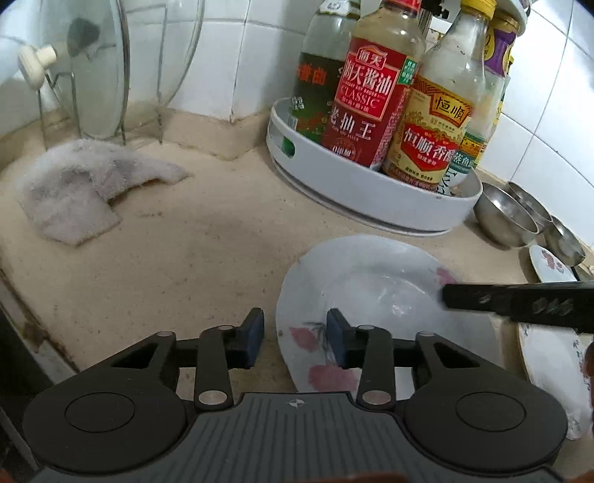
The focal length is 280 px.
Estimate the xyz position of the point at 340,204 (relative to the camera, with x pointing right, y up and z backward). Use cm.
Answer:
(4.5, 4.6, -27.6)

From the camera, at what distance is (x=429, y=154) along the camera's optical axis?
216 millimetres

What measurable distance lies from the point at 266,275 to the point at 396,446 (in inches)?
6.52

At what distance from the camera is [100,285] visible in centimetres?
15.9

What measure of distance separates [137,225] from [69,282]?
0.256ft

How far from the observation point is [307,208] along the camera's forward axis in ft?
0.897

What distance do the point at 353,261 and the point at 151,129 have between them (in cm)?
30.6

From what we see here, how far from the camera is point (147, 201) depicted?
0.233 metres

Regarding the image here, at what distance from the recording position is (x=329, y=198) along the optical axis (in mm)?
268

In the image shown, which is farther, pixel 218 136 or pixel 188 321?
pixel 218 136

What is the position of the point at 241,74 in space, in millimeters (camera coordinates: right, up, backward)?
(-62, 203, -271)

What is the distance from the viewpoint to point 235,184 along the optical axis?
0.916 ft

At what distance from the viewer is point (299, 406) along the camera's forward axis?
0.057 m

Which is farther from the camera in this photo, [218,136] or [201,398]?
[218,136]

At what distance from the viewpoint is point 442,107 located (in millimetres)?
186

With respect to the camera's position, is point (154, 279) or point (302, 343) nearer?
point (302, 343)

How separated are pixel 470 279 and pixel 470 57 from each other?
0.219m
